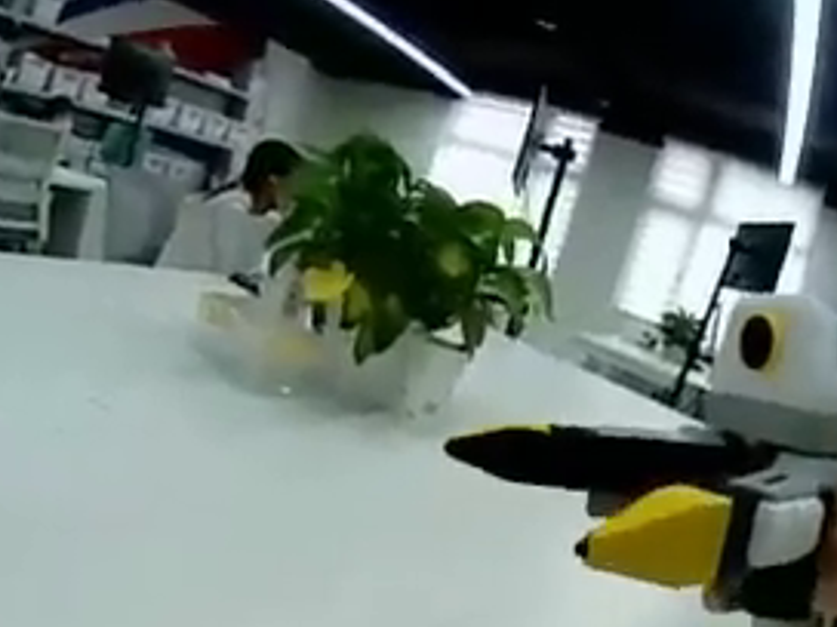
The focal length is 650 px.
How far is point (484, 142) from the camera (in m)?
5.724
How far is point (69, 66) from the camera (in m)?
4.893
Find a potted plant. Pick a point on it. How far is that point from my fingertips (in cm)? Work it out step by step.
Where the fingertips would meet: pixel (313, 598), depth ~ 12.4 cm
Potted plant: pixel (413, 272), depth ~ 75.0 cm
Ahead = object depth - fingertip depth = 75.0 - 12.4 = 62.6 cm
Right of the fingertips ~ 10.4 cm
Down from the fingertips ~ -13.9 cm
Total distance = sqrt(ahead**2 + right**2 + down**2) = sqrt(62.6**2 + 10.4**2 + (-13.9)**2) = 65.0 cm
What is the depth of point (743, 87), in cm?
353.4
